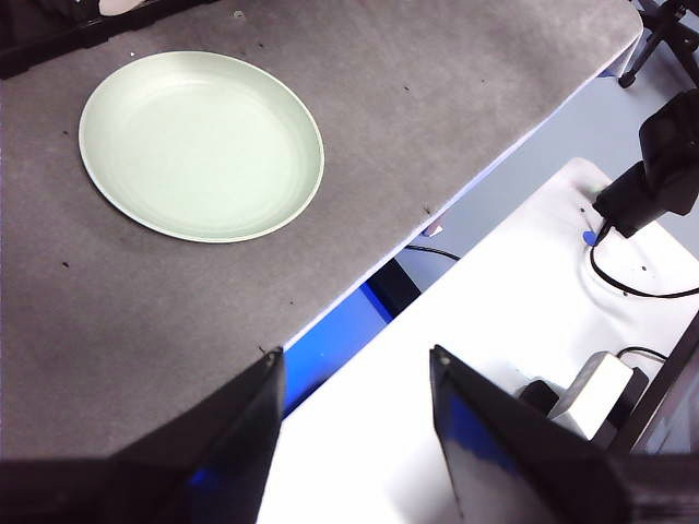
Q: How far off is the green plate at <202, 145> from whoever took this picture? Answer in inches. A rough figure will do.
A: Somewhere near 17 in.
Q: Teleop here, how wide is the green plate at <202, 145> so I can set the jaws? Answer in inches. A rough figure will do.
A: 8 in or so.
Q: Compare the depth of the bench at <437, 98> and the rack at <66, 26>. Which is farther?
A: The bench, I'd say.
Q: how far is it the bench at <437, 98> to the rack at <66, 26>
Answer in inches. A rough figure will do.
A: roughly 15 in
